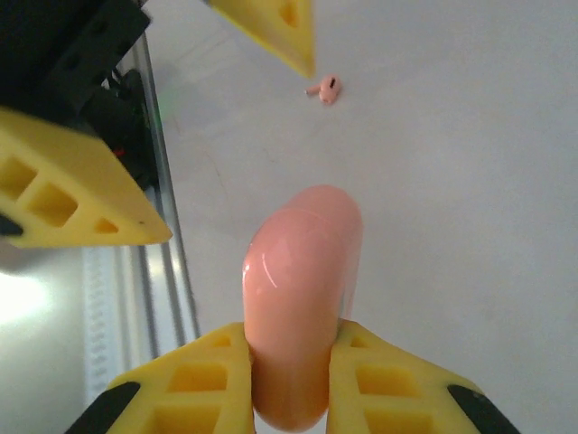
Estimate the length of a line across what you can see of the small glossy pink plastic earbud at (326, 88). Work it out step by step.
Physical size ≈ 2.0 cm
Opposite edges: (319, 96), (338, 78)
Size in pixels = √((338 − 319)² + (96 − 78)²) = 26 px
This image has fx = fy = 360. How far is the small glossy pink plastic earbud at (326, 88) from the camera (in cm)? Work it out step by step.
Distance = focal length × physical size ÷ size in pixels = 360 × 2.0 ÷ 26 = 27.7 cm
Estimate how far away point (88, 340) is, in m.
0.335
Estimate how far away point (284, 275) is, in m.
0.068
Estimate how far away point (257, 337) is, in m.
0.074
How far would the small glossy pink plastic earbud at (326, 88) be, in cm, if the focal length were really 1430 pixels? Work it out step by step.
Distance = focal length × physical size ÷ size in pixels = 1430 × 2.0 ÷ 26 = 110.0 cm
